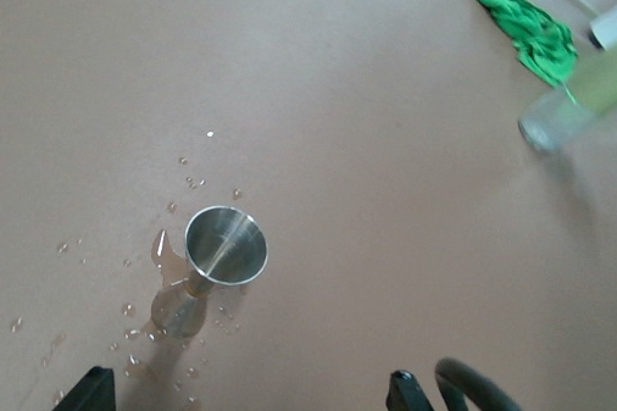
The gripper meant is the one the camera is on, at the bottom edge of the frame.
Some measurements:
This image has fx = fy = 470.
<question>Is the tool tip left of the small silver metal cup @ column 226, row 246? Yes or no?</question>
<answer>No</answer>
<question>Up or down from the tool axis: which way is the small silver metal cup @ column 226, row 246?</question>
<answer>up</answer>
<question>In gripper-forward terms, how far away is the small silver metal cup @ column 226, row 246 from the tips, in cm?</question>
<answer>11.5</answer>
